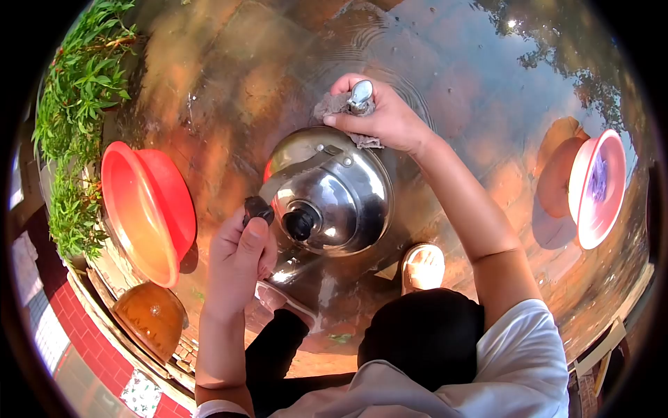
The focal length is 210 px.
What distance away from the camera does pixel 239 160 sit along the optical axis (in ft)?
1.623

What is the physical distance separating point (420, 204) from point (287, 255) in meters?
0.324

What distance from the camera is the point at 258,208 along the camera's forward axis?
165mm

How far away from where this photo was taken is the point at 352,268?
0.582 metres

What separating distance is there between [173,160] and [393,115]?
0.673 metres

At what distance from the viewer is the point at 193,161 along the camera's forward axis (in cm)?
51.7

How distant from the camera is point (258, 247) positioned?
160 mm

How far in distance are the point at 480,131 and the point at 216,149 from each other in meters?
0.651

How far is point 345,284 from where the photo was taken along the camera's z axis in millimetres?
621

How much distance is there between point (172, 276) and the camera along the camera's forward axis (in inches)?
19.33

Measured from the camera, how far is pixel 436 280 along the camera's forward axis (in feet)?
1.655

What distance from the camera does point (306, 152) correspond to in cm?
23.4

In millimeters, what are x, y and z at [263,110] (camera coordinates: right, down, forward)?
(-165, -242, 425)

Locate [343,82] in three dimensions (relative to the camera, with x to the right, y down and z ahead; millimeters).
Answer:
(9, -147, 203)

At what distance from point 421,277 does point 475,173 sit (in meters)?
0.285

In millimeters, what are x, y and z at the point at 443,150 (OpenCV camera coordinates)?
(128, -78, 224)

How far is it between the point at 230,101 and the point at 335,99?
0.372 metres

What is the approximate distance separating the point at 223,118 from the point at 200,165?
170mm
